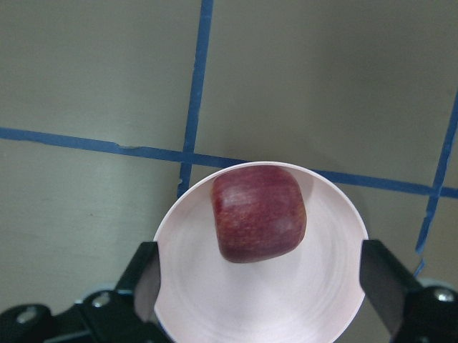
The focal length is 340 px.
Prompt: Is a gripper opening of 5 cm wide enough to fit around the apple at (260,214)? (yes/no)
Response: no

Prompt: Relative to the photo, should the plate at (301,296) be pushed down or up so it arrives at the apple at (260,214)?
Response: up

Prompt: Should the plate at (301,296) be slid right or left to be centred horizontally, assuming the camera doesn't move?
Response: left

